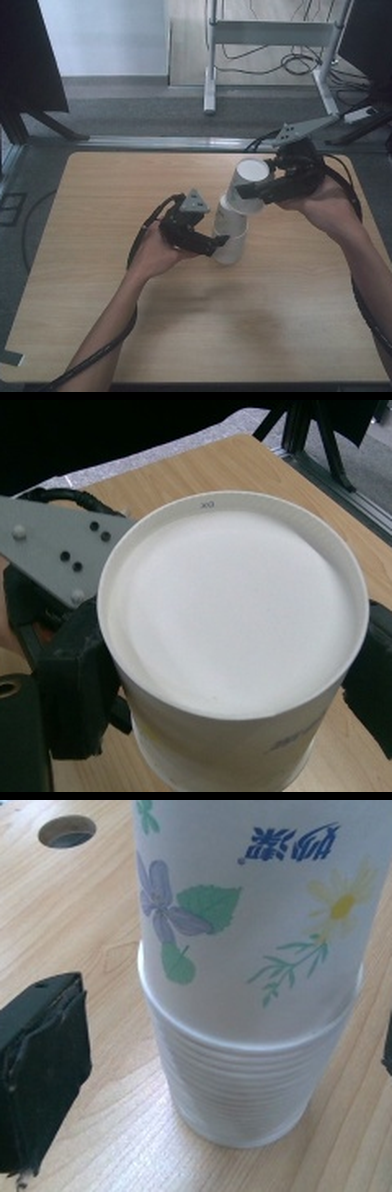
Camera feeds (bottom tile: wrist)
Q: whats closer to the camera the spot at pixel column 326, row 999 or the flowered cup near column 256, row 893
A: The flowered cup near column 256, row 893, it seems.
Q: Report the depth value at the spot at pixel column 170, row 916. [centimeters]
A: It's roughly 9.5 centimeters from the lens.
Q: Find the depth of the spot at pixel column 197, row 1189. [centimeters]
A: Around 17.8 centimeters.
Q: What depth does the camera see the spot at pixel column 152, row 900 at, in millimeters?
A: The camera is 99 millimeters from the spot at pixel column 152, row 900.
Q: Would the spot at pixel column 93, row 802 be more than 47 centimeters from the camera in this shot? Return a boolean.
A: False
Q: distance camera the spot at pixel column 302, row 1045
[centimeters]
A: The spot at pixel column 302, row 1045 sits about 11.4 centimeters away.
